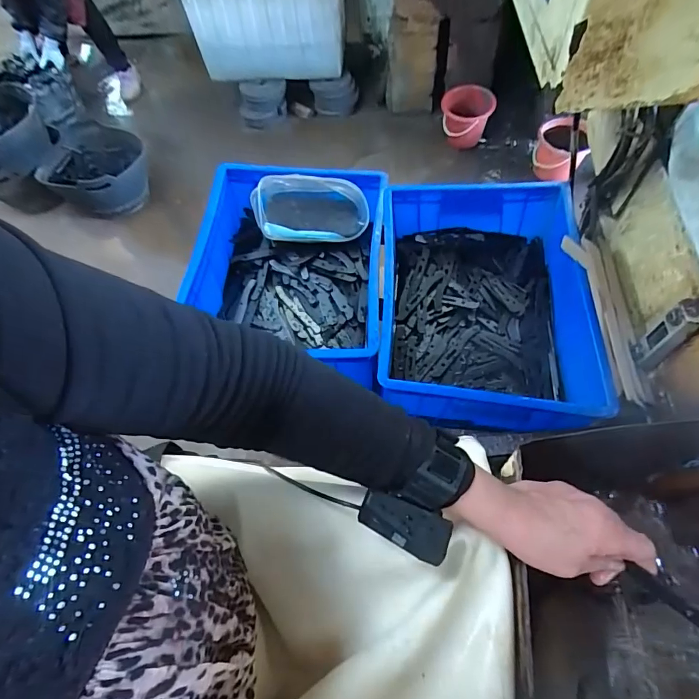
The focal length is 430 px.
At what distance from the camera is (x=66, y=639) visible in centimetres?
18.0

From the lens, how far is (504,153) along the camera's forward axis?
1.982 m

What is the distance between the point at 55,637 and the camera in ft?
0.583

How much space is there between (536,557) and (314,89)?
2.259 metres

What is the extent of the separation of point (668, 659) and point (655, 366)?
0.338 metres

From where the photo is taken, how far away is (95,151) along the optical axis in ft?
6.033

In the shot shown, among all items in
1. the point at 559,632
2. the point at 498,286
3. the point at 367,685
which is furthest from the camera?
the point at 498,286

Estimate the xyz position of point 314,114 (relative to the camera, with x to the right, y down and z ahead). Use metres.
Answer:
(-0.156, -1.094, 2.103)

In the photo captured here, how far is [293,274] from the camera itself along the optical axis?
2.576ft

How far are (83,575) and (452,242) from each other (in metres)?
0.743

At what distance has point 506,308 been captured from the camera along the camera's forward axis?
2.369 ft

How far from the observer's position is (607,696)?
389mm

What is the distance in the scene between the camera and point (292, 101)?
2125 millimetres

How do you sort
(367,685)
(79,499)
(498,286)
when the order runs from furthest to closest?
1. (498,286)
2. (367,685)
3. (79,499)

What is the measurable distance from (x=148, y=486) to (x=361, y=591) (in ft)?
0.728

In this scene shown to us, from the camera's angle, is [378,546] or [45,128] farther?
[45,128]

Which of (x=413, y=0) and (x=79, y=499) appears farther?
(x=413, y=0)

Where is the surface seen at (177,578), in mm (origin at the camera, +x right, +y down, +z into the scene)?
(-90, 121, 219)

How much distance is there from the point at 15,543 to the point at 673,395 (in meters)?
0.644

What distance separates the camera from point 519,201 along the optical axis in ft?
2.414

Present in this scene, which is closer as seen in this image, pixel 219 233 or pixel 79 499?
pixel 79 499

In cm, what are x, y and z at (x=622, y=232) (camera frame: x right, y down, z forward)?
(40.9, -17.1, 64.1)

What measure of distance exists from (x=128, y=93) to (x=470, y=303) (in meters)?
2.439
